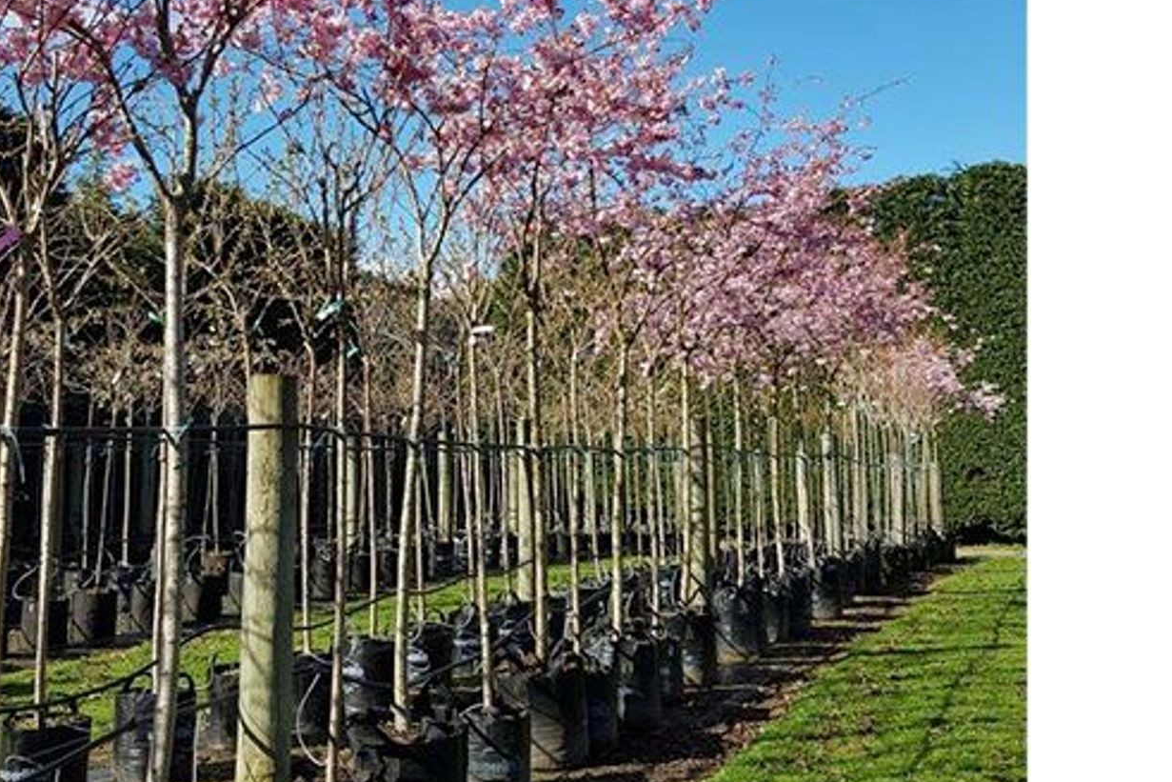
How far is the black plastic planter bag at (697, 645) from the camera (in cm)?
639.1
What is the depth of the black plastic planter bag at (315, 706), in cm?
469.5
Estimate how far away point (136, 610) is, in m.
7.941
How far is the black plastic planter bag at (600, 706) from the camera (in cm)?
482.0
